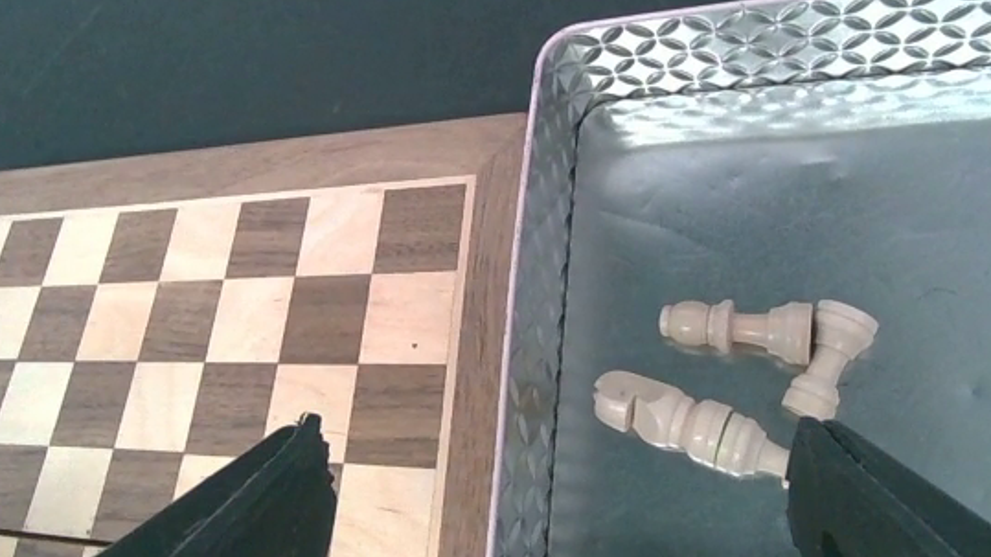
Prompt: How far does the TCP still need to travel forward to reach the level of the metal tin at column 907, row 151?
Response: 0.132 m.

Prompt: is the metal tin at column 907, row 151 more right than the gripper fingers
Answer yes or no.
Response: Yes.

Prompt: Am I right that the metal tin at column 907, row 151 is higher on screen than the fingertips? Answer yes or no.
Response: Yes.

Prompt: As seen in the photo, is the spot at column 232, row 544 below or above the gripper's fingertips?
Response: Below.

